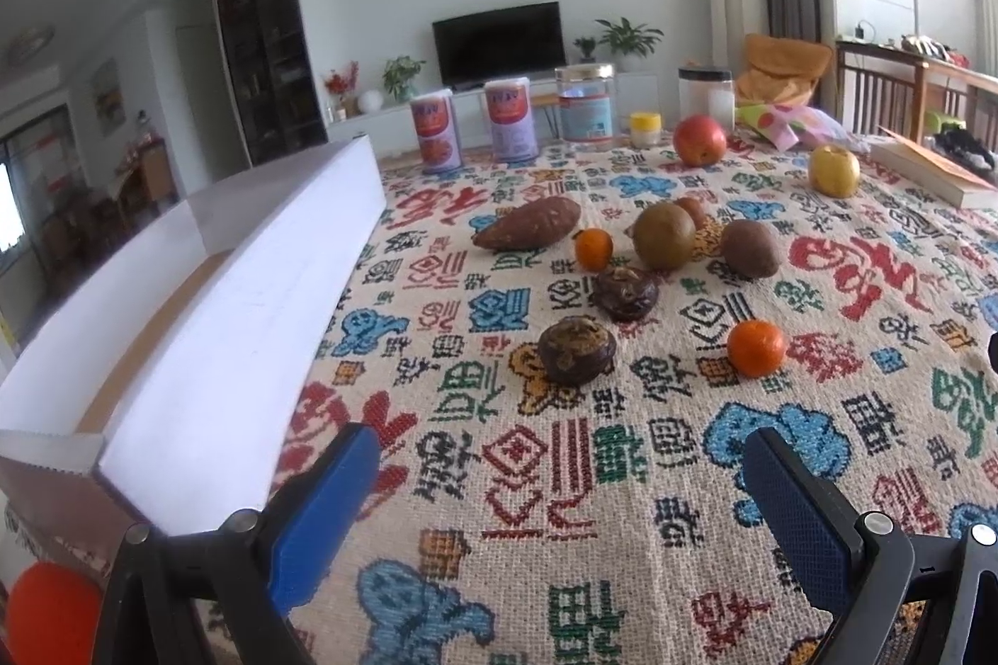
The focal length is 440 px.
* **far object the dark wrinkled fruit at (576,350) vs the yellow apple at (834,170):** The yellow apple.
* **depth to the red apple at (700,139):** 48.5 cm.
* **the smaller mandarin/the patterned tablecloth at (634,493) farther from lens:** The smaller mandarin.
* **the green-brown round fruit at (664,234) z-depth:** 30.0 cm.
